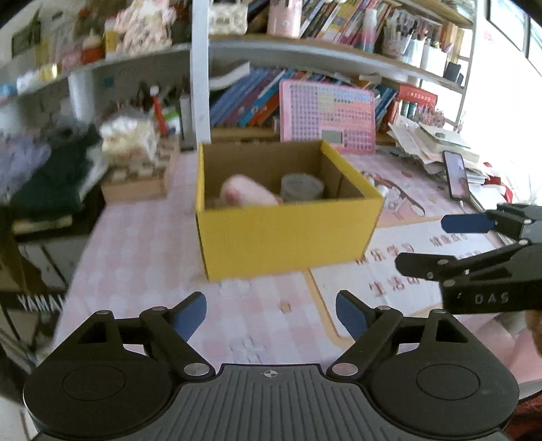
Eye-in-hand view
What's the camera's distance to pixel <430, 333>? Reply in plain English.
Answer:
The depth at pixel <430, 333> is 6.9 centimeters.
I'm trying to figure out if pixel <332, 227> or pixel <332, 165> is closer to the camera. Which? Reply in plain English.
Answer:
For pixel <332, 227> versus pixel <332, 165>, closer to the camera is pixel <332, 227>.
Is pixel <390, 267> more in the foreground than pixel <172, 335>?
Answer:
no
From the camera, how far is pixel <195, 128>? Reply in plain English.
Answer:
Looking through the camera, pixel <195, 128> is about 62.6 centimeters away.
